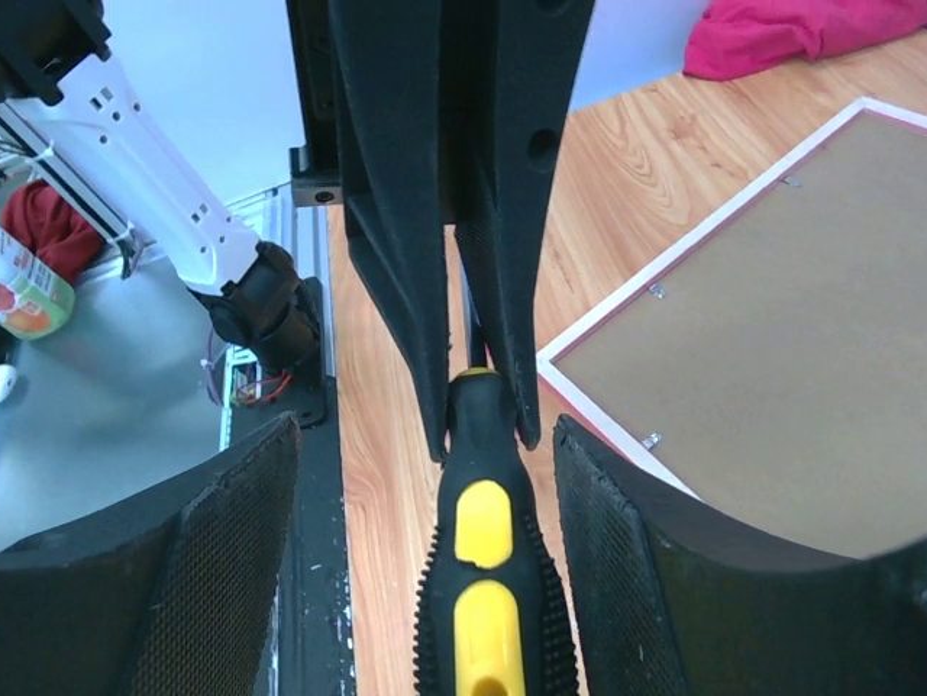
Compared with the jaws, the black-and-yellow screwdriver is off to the right.
